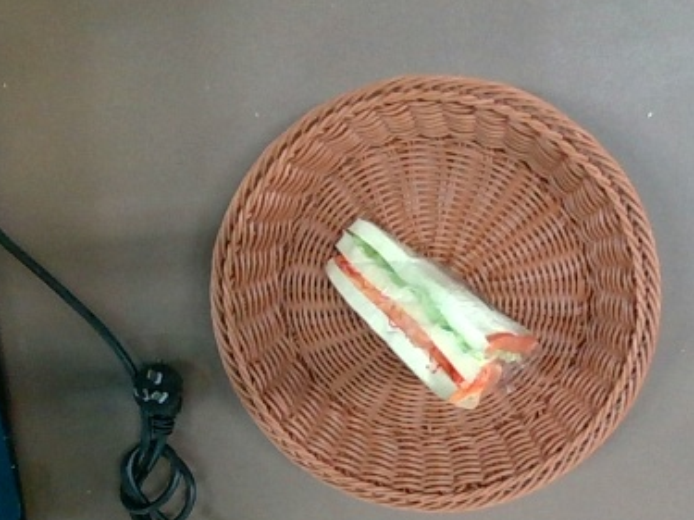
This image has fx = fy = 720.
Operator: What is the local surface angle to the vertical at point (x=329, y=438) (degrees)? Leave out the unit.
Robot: 33
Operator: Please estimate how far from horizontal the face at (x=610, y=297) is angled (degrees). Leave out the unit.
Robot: 62
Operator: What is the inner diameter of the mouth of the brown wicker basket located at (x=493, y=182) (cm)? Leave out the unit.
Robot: 27.3
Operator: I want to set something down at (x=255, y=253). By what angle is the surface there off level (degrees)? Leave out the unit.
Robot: 61
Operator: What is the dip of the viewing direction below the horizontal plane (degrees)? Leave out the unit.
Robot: 76
